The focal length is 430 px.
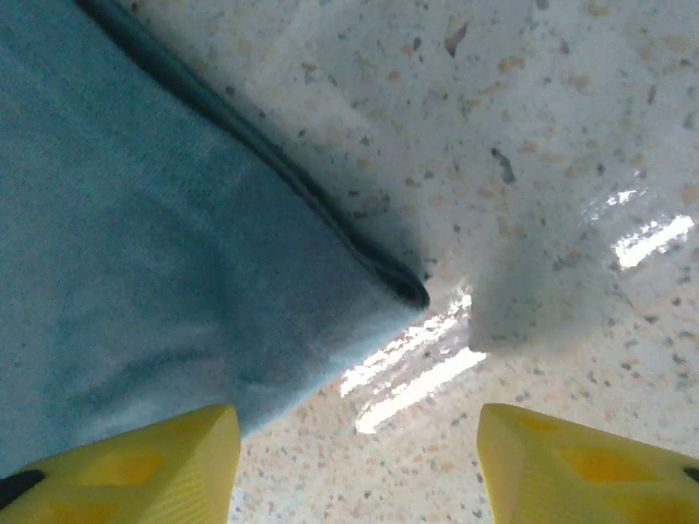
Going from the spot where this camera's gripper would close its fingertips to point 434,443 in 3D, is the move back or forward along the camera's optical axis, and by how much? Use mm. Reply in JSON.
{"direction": "forward", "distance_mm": 27}

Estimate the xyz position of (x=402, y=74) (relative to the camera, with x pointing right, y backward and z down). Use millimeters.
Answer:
(9, -77, -34)

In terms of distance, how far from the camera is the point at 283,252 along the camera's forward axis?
0.095 meters

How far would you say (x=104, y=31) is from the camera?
0.080 m

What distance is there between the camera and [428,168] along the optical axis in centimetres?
8.4

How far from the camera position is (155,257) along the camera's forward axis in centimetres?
10.2

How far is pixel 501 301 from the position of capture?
0.312 feet

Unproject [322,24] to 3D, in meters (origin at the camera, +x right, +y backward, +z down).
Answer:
(-0.005, -0.075, -0.043)

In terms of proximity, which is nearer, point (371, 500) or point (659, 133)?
point (659, 133)

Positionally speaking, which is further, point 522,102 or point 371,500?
point 371,500

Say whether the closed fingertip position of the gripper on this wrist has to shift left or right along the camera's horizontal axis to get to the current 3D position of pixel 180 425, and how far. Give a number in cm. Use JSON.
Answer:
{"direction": "left", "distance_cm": 3.3}

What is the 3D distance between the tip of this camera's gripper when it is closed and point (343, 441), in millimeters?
37

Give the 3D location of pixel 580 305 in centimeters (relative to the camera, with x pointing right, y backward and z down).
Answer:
(5.0, -9.2, 0.8)

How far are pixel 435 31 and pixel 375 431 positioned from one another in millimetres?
100

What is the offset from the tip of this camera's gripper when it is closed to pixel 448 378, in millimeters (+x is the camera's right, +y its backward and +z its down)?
(23, -15, -6)

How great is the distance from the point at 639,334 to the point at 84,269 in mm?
133

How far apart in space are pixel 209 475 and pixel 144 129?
68 mm

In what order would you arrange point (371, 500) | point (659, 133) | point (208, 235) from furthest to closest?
point (371, 500), point (208, 235), point (659, 133)

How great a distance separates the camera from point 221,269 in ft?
0.328

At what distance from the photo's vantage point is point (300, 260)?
9.5 centimetres

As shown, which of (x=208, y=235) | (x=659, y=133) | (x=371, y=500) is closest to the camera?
(x=659, y=133)

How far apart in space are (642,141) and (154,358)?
0.123m

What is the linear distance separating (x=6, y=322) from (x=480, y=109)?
0.133 m

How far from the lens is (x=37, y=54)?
8.4 cm

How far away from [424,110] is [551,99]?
2.2 centimetres

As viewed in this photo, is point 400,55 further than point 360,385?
No

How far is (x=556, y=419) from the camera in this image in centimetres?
8.0
